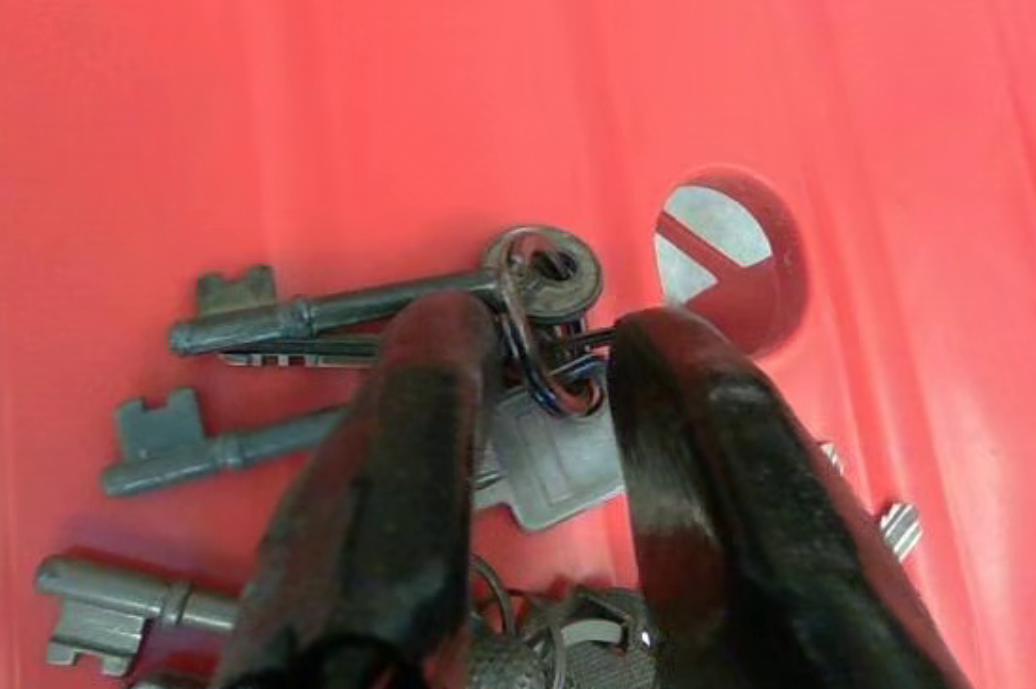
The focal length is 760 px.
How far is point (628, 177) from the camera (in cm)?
13.4
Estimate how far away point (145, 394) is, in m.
0.111
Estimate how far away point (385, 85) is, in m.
0.127
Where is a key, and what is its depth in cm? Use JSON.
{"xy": [108, 605], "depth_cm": 10.0}
